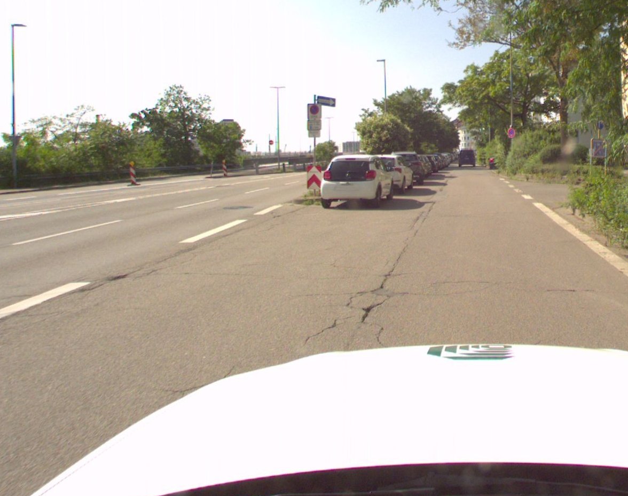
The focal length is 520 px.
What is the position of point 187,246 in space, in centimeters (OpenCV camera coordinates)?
(-198, -9, 986)

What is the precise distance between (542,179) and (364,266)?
65.0 ft

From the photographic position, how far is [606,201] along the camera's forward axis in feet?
26.9

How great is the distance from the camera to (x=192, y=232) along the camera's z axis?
38.5 ft

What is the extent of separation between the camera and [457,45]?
24.6 meters

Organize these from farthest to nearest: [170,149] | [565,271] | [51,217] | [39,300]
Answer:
1. [170,149]
2. [51,217]
3. [39,300]
4. [565,271]

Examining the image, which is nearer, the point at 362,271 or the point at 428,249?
the point at 362,271

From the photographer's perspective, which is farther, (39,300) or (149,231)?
(149,231)

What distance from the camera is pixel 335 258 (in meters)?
7.88

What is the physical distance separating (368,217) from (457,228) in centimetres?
297

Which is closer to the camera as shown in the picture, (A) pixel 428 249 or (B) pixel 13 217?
(A) pixel 428 249

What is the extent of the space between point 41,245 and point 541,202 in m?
11.4

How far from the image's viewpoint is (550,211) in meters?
11.8

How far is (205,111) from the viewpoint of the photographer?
219 ft

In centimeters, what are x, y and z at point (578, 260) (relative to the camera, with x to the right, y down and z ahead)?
(353, 24, 653)

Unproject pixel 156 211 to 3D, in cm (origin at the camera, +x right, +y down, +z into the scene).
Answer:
(-415, -113, 1638)

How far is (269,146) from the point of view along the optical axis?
216ft

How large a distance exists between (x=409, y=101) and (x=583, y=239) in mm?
42883

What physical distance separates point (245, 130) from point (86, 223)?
2735 inches

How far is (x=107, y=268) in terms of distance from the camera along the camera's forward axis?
844cm

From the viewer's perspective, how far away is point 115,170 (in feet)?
165

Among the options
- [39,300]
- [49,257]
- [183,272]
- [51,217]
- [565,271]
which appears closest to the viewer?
[565,271]

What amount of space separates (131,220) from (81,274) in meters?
6.57
